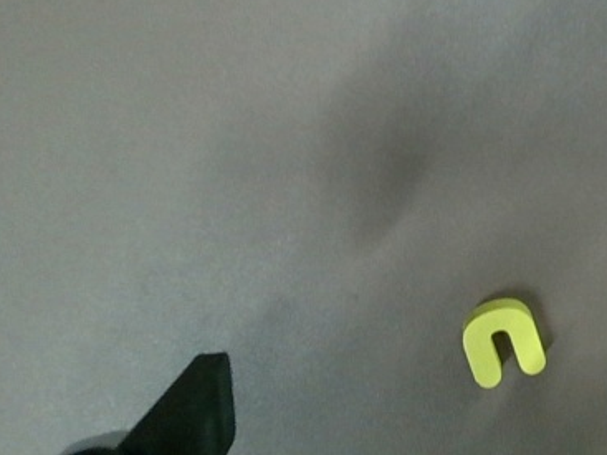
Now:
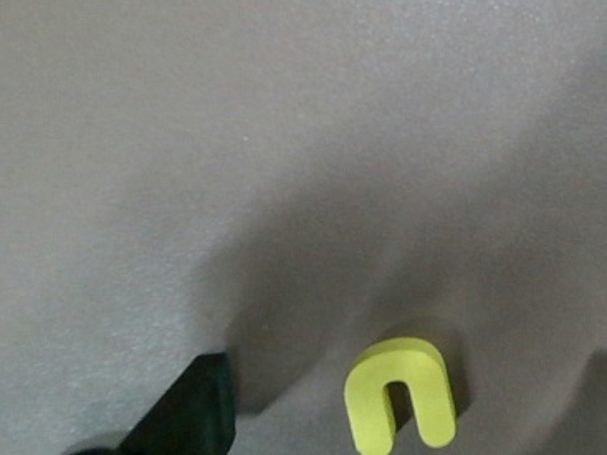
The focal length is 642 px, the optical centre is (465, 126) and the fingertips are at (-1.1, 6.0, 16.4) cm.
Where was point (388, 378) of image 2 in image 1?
[494, 329]
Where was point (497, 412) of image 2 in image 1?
[573, 346]
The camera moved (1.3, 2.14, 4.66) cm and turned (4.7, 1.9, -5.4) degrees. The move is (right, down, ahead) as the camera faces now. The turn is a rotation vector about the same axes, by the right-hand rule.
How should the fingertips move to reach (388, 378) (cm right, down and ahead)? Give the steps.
Same point in image 1: (494, 329)
Lens distortion: small
With the camera's turn undone = (494, 329) rotated by (-4.7, -1.9, 5.4) degrees = (451, 389)
Shift in x = 451 − 388 = 63 px
Pixels from centre = 451 − 465 = -14 px
Depth = (focal length × move right − pixels from centre × move ahead) / shift = (642 × 1.3 − (-14) × 4.66) / 63 = (834.6 − (-65.24)) / 63 = 899.84 / 63 = 14.3 cm
Right of the camera = (x − centre x) × depth / focal length = (388 − 465) × 14.3 / 642 = -1.7 cm
Down from the camera = (y − centre y) × depth / focal length = (378 − 126) × 14.3 / 642 = 5.6 cm
Offset = (right, down, depth) − fingertips = (-1.7, 5.6, 14.3) − (-1.1, 6.0, 16.4) = (-0.6, -0.4, -2.1) cm
Between the fingers? yes
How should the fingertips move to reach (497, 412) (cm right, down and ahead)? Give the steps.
Same point in image 1: (573, 346)
Lens distortion: small
With the camera's turn undone = (573, 346) rotated by (-4.7, -1.9, 5.4) degrees = (530, 414)
Shift in x = 530 − 497 = 33 px
Pixels from centre = 530 − 465 = 65 px
Depth = (focal length × move right − pixels from centre × move ahead) / shift = (642 × 1.3 − 65 × 4.66) / 33 = (834.6 − 302.9) / 33 = 531.7 / 33 = 16.1 cm
Right of the camera = (x − centre x) × depth / focal length = (497 − 465) × 16.1 / 642 = 0.8 cm
Down from the camera = (y − centre y) × depth / focal length = (412 − 126) × 16.1 / 642 = 7.2 cm
Offset = (right, down, depth) − fingertips = (0.8, 7.2, 16.1) − (-1.1, 6.0, 16.4) = (1.9, 1.2, -0.3) cm
Between the fingers? maybe
